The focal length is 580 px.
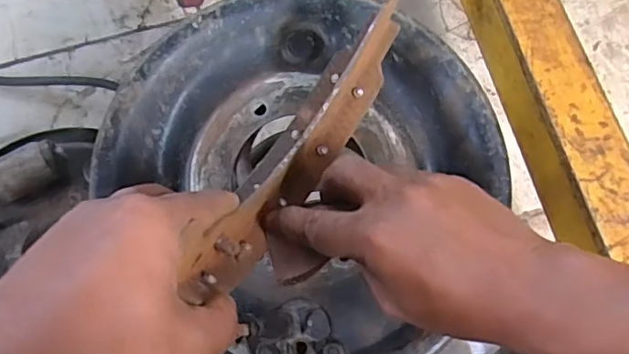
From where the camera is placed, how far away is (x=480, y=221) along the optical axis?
27.9 centimetres

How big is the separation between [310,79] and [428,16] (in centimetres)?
45.9

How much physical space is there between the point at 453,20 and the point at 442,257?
594 mm

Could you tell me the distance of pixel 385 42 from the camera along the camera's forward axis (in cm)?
37.1

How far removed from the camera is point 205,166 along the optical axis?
38.4 centimetres

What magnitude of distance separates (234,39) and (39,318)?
26.4cm

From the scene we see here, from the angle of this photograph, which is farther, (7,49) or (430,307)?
(7,49)

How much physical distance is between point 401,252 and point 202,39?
214 millimetres

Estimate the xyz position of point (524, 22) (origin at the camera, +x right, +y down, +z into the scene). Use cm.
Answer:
(21.8, -16.1, 59.9)

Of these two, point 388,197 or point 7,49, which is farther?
point 7,49

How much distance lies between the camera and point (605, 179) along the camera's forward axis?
0.542 metres

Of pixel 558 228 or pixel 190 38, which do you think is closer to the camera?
pixel 190 38

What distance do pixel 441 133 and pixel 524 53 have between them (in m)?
0.241

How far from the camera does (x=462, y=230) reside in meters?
0.275

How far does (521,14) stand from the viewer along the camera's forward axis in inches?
23.72

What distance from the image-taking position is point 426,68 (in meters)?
0.400

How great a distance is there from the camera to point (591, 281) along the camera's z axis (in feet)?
0.834

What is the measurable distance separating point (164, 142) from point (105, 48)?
0.413m

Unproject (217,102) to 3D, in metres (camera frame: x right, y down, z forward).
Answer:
(-0.069, -0.053, 0.406)

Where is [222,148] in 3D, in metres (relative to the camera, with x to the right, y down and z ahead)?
(-0.062, -0.019, 0.386)

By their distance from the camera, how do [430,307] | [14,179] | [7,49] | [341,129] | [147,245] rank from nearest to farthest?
[147,245]
[430,307]
[341,129]
[14,179]
[7,49]

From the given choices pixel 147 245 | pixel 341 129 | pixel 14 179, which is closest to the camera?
pixel 147 245

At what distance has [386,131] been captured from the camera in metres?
0.394
